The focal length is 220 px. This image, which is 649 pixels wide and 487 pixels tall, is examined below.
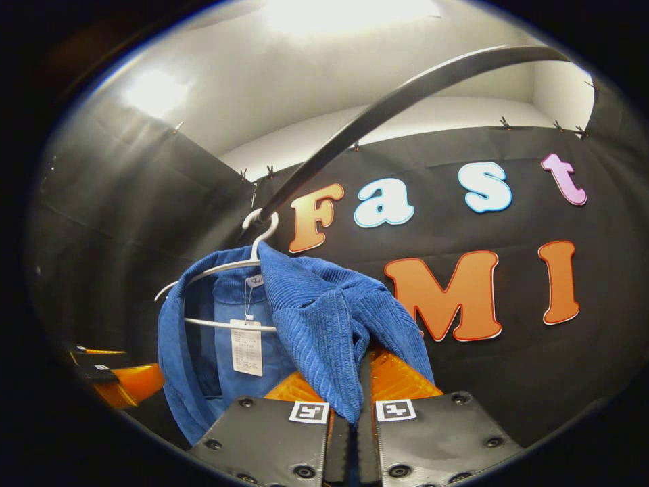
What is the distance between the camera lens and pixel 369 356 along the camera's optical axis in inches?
4.29

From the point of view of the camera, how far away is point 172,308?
0.852ft

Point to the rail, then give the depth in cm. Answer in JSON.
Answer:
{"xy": [389, 111], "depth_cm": 12.6}

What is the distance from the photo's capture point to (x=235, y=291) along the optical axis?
325mm

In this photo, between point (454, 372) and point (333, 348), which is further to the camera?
point (454, 372)

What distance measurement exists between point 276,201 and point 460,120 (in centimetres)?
189.2

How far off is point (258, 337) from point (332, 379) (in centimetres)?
24.5

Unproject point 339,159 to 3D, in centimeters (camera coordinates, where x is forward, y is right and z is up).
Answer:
(106.0, 7.0, 49.6)

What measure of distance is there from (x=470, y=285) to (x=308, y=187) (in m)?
0.889

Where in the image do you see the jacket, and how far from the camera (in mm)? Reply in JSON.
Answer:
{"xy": [328, 331], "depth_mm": 108}

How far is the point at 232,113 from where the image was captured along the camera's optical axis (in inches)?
70.33

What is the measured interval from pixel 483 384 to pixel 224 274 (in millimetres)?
764

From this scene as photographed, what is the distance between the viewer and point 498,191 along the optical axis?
57.4 cm

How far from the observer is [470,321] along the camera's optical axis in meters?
0.494

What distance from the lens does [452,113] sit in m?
1.332

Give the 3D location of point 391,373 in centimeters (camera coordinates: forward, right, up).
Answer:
(8.8, 3.2, -7.4)

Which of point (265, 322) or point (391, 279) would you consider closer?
point (265, 322)

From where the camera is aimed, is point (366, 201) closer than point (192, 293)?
No

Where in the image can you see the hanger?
(231, 266)

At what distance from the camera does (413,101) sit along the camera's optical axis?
113 millimetres
